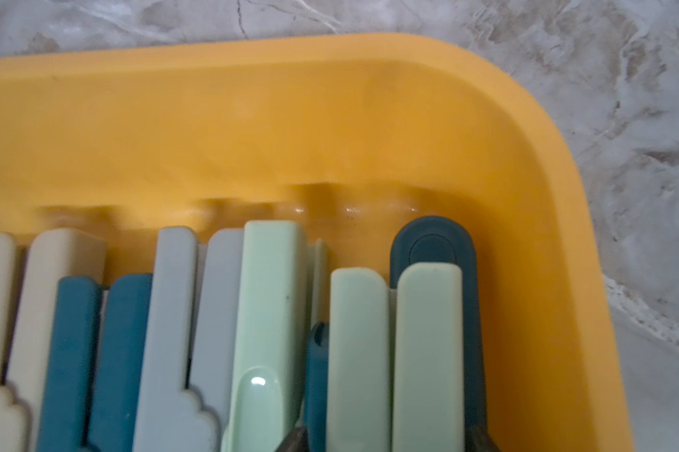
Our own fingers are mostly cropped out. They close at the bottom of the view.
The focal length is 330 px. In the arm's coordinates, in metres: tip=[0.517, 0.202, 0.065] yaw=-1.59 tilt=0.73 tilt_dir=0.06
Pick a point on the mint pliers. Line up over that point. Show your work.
Mint pliers: at (429, 349)
Spot straight below the gripper: (390, 445)
Gap right in the picture: about 0.011 m
Gap up in the picture: about 0.024 m
Picture right, in the arm's axes = (cos(yaw), sin(yaw)) = (cos(-1.59), sin(-1.59)) = (-0.019, -1.000)
Picture up, in the arm's axes = (-sin(yaw), cos(yaw)) = (1.000, -0.019)
Move = gap right * picture right + gap up * picture up = 0.011 * (-0.019, -1.000) + 0.024 * (1.000, -0.019) = (0.024, -0.011) m
Goal = tip + move = (0.517, 0.202) + (0.024, -0.011) = (0.541, 0.191) m
Distance to move = sqrt(0.024^2 + (-0.011)^2) = 0.026 m
Lined up before moving (within 0.02 m)? 0.026 >= 0.02, so no
